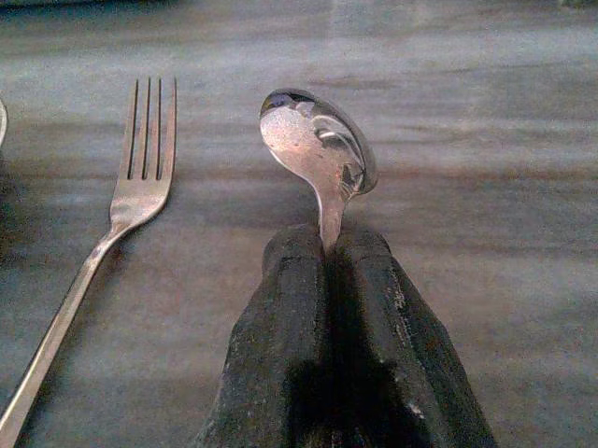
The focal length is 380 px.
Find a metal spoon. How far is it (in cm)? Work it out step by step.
Location: (317, 144)
Endpoints: (295, 173), (361, 133)
Size in pixels = √((361 - 295)² + (173 - 133)²) = 77 px
Real size ≈ 2.6 cm
Depth = focal length × real size / size in pixels = 380 × 2.6 / 77 = 12.8 cm
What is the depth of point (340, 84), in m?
0.173
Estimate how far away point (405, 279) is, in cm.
7.4
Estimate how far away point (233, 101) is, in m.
0.170
